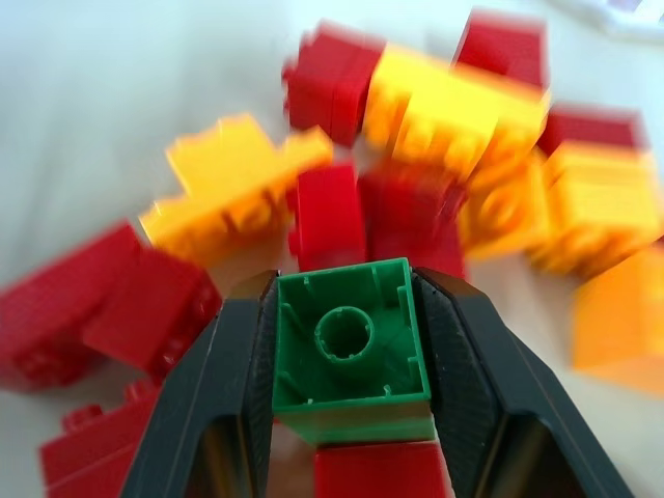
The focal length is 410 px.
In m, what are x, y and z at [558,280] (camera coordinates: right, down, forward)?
(0.075, 0.010, 0.132)

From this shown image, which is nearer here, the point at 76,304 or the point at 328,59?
the point at 76,304

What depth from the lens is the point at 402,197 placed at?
116 millimetres

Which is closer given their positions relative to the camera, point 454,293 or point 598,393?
point 454,293

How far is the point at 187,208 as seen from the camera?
11.3cm

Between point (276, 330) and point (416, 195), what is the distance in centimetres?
5.6

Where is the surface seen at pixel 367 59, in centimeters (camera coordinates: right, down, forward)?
(1.4, -6.4, 13.8)

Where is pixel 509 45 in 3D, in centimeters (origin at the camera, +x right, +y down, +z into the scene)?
(6.6, -7.3, 14.5)

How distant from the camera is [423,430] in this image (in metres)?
0.088

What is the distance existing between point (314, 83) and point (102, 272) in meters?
0.086

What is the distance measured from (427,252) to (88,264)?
0.091 metres

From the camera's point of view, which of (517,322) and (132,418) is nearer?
(132,418)

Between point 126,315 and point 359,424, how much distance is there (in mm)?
61

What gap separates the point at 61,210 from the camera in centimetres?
14.2

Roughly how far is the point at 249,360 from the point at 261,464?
0.060 feet

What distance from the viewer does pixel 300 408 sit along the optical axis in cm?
7.7

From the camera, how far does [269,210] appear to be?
12.7 cm

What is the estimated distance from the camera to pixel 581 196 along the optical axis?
0.384 ft

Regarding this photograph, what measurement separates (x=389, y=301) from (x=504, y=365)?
0.037 m

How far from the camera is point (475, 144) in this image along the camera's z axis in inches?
4.93

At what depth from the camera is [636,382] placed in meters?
0.114
